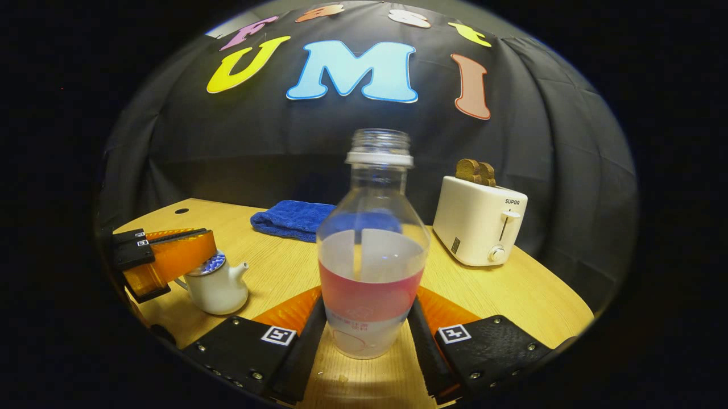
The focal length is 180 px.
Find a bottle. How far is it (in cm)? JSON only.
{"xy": [372, 234], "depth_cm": 6.6}
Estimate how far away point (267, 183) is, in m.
0.459
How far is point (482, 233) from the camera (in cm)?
24.3
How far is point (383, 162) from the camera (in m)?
0.064
